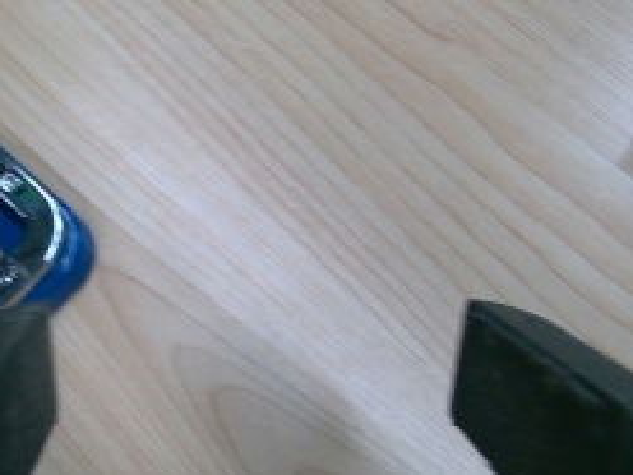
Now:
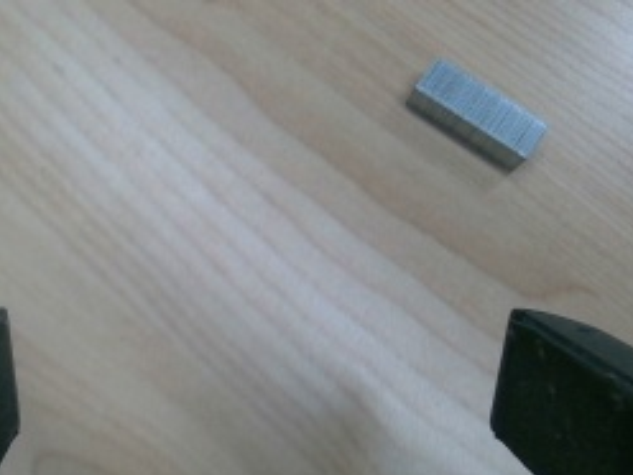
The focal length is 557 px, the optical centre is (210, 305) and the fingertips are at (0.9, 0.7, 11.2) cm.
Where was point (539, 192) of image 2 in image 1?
out of view
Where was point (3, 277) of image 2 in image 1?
[256, 289]
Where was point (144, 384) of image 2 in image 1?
[404, 406]
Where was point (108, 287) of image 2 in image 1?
[362, 307]
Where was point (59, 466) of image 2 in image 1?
out of view
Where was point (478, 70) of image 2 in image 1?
out of view
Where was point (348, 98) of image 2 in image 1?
[584, 140]
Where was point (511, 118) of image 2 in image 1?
out of view
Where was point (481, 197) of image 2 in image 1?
out of view
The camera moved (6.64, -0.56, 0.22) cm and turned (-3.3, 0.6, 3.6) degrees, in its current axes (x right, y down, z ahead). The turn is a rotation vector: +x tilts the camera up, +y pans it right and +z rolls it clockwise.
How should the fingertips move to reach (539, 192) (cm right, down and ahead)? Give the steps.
Same point in image 1: out of view, so can't triangulate
Estimated depth ≈ 15.2 cm
Right of the camera = (x − centre x) × depth ÷ focal length = (539 − 210) × 15.2 ÷ 557 = 9.0 cm
Down from the camera = (y − centre y) × depth ÷ focal length = (192 − 305) × 15.2 ÷ 557 = -3.1 cm
Offset = (right, down, depth) − fingertips = (9.0, -3.1, 15.2) − (0.9, 0.7, 11.2) = (8.1, -3.8, 4.0) cm
If I closed now, would that point be between the fingertips? no
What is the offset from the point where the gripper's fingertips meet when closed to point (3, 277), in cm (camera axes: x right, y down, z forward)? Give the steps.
Same point in image 1: (256, 289)
Lens distortion: small
Corrected for the turn = (256, 289) rotated by (3.3, -0.6, -3.6) degrees = (248, 254)
Shift in x = 248 − 3 = 245 px
Pixels from centre = 248 − 210 = 38 px
Depth = (focal length × move right − pixels from centre × move ahead) ÷ shift = (557 × 6.64 − 38 × 0.22) ÷ 245 = (3698.48 − 8.36) ÷ 245 = 3690.12 ÷ 245 = 15.1 cm
Right of the camera = (x − centre x) × depth ÷ focal length = (3 − 210) × 15.1 ÷ 557 = -5.6 cm
Down from the camera = (y − centre y) × depth ÷ focal length = (277 − 305) × 15.1 ÷ 557 = -0.8 cm
Offset = (right, down, depth) − fingertips = (-5.6, -0.8, 15.1) − (0.9, 0.7, 11.2) = (-6.5, -1.5, 3.9) cm
If I closed now, would that point be between the fingertips? no
